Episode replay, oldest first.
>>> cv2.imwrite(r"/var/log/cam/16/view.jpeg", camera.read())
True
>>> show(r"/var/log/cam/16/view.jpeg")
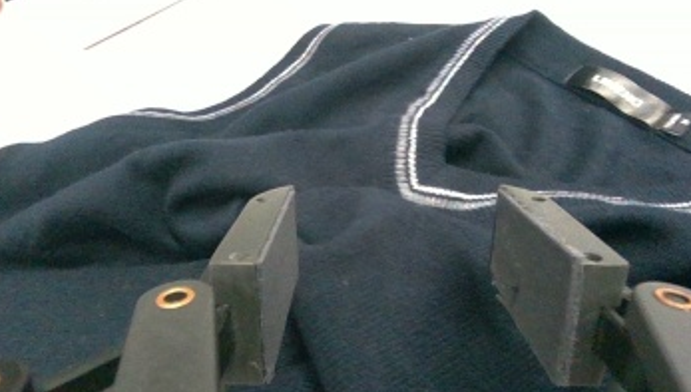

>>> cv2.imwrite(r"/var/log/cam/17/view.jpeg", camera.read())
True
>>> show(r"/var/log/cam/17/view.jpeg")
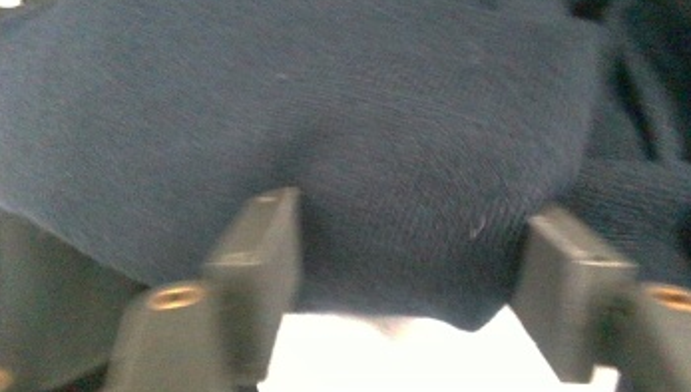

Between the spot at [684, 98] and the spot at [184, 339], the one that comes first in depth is the spot at [184, 339].
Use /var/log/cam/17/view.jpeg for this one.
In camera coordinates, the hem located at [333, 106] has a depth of 4.2 in.
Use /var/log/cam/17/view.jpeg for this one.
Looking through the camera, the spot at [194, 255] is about 4.6 in away.
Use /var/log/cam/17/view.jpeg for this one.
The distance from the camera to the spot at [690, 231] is 3.6 in.
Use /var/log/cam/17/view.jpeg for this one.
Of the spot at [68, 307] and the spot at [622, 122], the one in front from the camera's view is the spot at [622, 122].
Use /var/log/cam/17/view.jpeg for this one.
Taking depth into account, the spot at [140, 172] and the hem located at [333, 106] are 2.4 in apart.
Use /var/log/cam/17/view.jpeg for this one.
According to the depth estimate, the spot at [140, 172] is 4.9 in from the camera.
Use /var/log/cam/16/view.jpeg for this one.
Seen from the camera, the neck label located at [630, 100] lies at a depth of 9.0 in.
